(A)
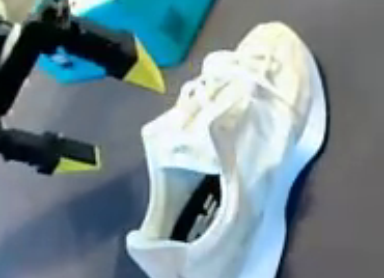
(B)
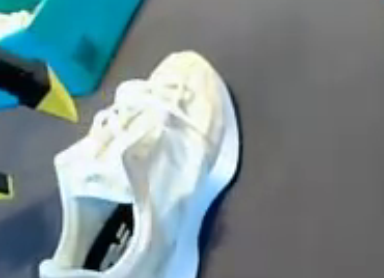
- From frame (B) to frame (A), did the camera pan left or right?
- Left.
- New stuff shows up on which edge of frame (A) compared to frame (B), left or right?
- Left.
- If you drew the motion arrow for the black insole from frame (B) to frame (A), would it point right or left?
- Right.
